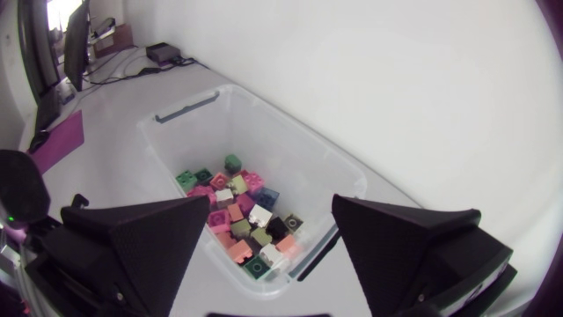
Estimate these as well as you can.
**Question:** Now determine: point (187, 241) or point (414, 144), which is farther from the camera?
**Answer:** point (414, 144)

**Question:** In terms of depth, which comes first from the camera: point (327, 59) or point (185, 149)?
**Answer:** point (185, 149)

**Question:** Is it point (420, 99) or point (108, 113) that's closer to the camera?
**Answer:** point (420, 99)

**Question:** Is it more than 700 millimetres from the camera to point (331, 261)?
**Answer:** nope

